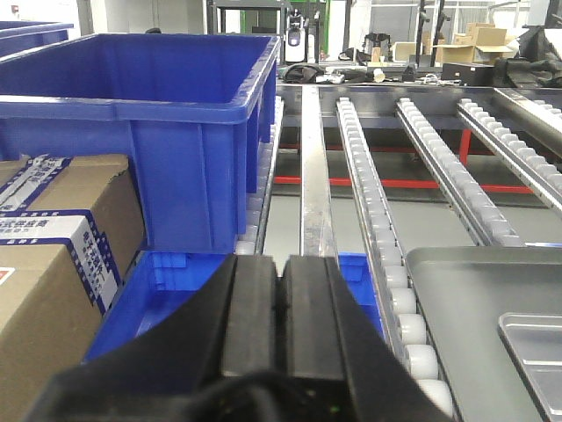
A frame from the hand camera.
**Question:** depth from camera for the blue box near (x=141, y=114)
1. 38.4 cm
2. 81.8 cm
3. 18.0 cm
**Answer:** 1

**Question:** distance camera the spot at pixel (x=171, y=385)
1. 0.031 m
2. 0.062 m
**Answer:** 2

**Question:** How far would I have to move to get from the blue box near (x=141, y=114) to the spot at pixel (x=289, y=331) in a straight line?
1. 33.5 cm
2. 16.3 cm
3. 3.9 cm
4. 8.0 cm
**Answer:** 1

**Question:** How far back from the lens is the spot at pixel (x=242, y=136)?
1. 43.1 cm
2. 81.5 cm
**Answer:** 1

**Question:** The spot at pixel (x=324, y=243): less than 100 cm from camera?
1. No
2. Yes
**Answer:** 2

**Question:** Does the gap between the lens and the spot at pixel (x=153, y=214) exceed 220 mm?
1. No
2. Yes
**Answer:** 2

